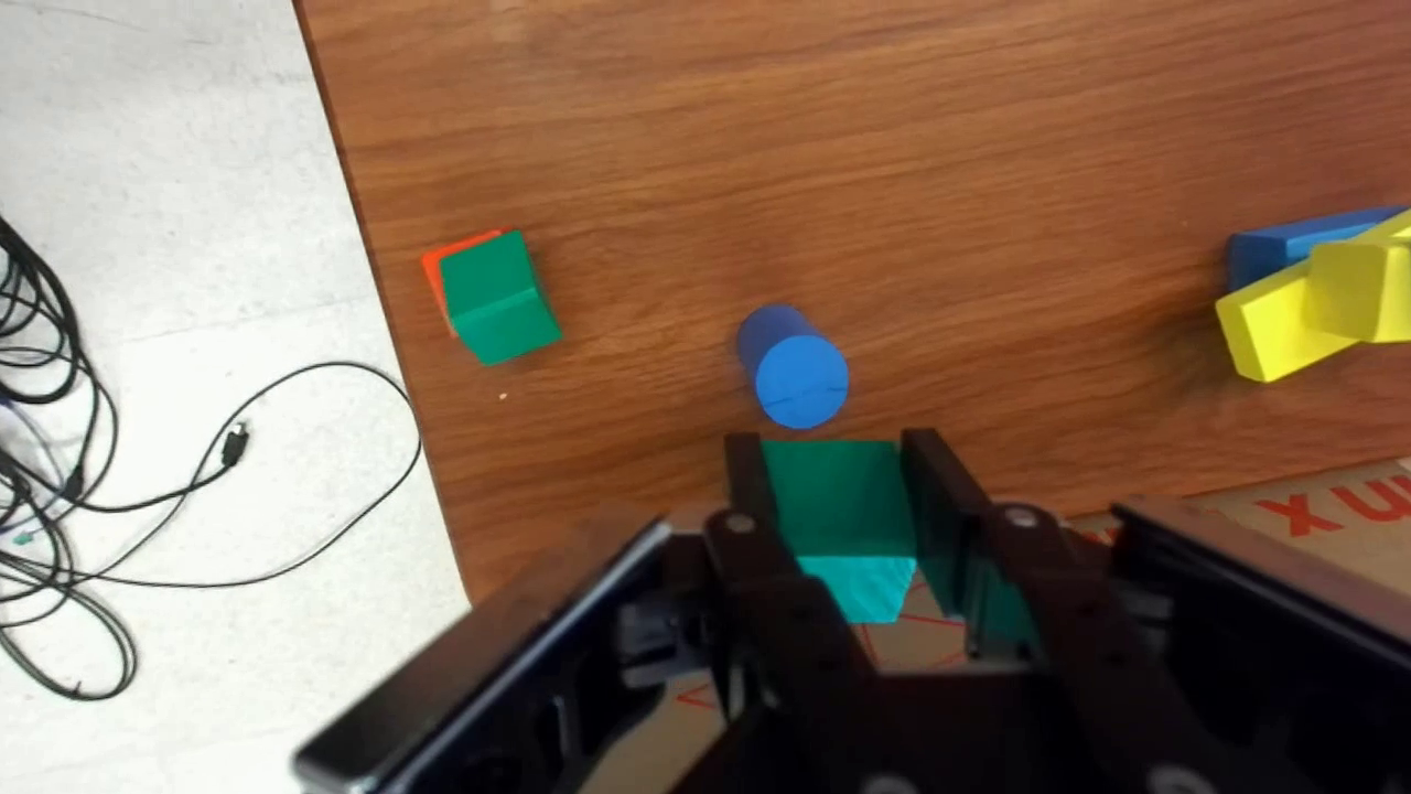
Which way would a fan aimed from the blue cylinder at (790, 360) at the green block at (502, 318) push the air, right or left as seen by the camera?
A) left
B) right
A) left
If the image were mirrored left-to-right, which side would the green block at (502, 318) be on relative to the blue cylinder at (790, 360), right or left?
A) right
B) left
A) right
